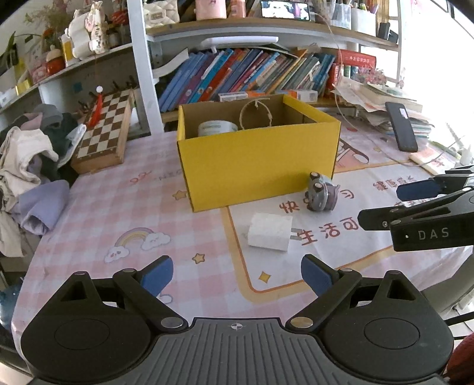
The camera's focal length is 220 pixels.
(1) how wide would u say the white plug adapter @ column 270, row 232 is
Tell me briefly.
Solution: The white plug adapter @ column 270, row 232: about 50 mm.
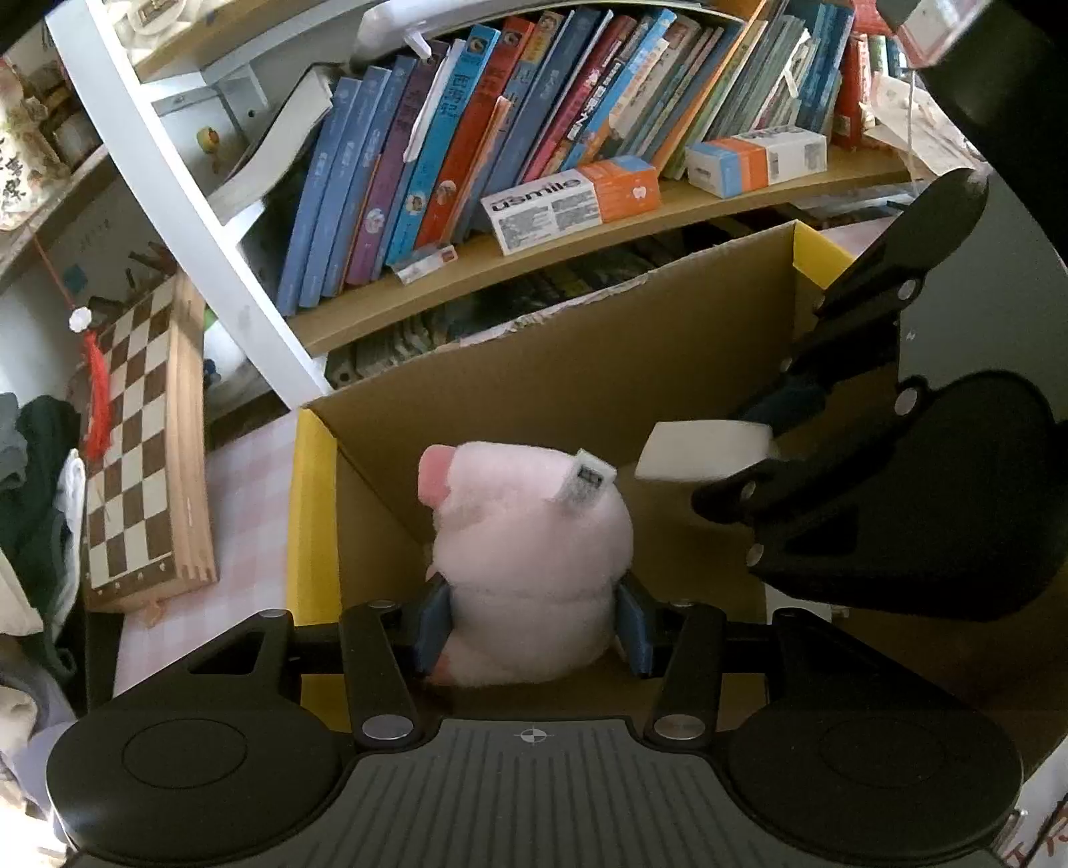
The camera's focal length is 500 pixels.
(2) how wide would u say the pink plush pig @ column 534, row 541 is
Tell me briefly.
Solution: The pink plush pig @ column 534, row 541: about 55 mm.
